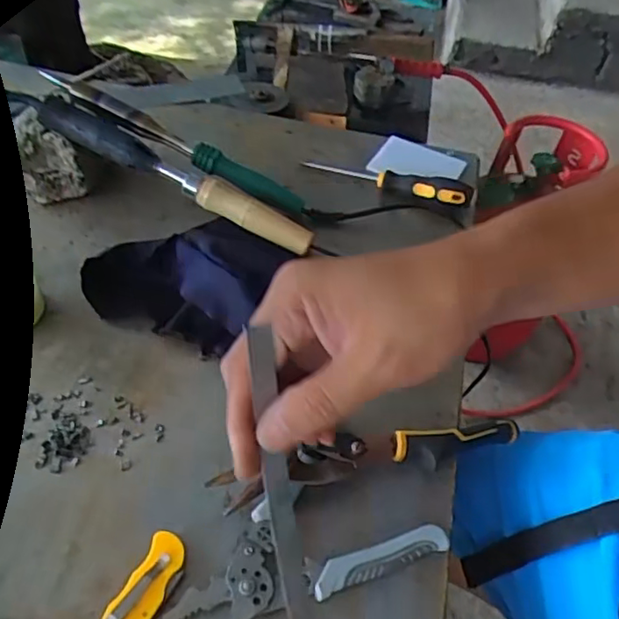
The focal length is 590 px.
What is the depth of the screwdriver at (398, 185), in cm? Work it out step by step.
Opposite edges: (301, 165), (474, 196)
Physical span across the line of sight ≈ 19.8 cm
Span in the image = √((474 − 301)² + (196 − 165)²) = 176 px
Depth = focal length × physical span / span in the image = 590 × 19.8 / 176 = 66.4 cm
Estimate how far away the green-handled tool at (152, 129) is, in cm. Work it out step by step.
Opposite edges: (41, 75), (305, 208)
Physical span across the line of sight ≈ 31.1 cm
Span in the image = √((305 − 41)² + (208 − 75)²) = 296 px
Depth = focal length × physical span / span in the image = 590 × 31.1 / 296 = 62.0 cm
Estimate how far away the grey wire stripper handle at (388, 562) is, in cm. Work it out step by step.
Opposite edges: (313, 586), (445, 533)
Physical span across the line of sight ≈ 9.7 cm
Span in the image = √((445 − 313)² + (586 − 533)²) = 142 px
Depth = focal length × physical span / span in the image = 590 × 9.7 / 142 = 40.3 cm
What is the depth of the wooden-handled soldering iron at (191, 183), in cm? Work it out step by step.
Opposite edges: (40, 108), (311, 244)
Physical span across the line of sight ≈ 30.0 cm
Span in the image = √((311 − 40)² + (244 − 108)²) = 303 px
Depth = focal length × physical span / span in the image = 590 × 30.0 / 303 = 58.4 cm
